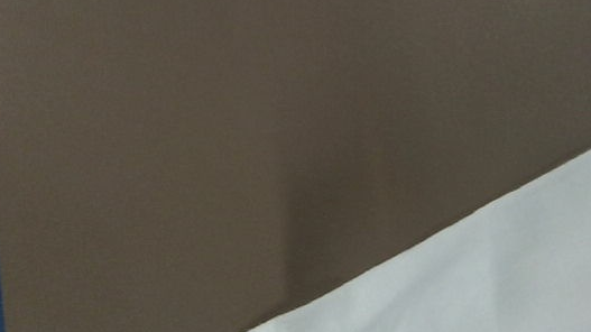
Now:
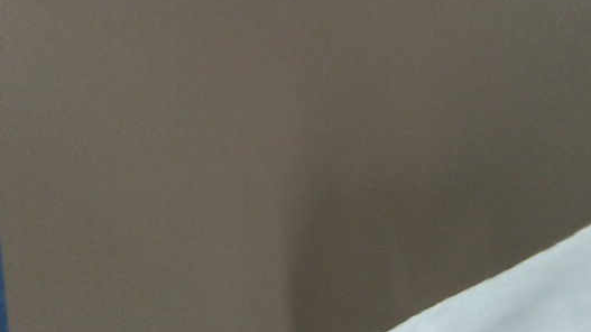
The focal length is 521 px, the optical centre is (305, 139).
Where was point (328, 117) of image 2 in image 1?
[275, 120]
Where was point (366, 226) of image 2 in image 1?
[307, 208]
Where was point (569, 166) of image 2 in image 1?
[468, 158]
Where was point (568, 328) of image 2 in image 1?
[469, 287]
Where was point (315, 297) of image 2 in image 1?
[266, 268]
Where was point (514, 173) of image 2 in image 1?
[425, 164]
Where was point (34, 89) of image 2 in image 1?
[25, 98]
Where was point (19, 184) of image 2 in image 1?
[12, 179]
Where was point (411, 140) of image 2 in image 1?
[343, 138]
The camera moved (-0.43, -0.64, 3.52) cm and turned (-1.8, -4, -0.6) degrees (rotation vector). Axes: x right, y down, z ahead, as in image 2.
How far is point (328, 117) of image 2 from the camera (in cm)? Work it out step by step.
In image 1: (275, 120)
Lens distortion: small
Corrected for the turn = (275, 120) rotated by (1.8, 4, 0.6) degrees = (312, 103)
Shift in x = 312 - 328 = -16 px
Pixels from centre = 312 - 305 = 7 px
Depth = (focal length × move right - pixels from centre × move ahead) / shift = (521 × (-0.43) - 7 × 3.52) / (-16) = (-224.03 - 24.64) / (-16) = -248.67 / (-16) = 15.5 cm
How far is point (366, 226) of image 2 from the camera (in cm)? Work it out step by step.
In image 1: (307, 208)
Lens distortion: small
Corrected for the turn = (307, 208) rotated by (1.8, 4, 0.6) degrees = (343, 192)
Shift in y = 192 - 226 = -34 px
Pixels from centre = 192 - 139 = 53 px
Depth = (focal length × move down - pixels from centre × move ahead) / shift = (521 × (-0.64) - 53 × 3.52) / (-34) = (-333.44 - 186.56) / (-34) = -520 / (-34) = 15.3 cm
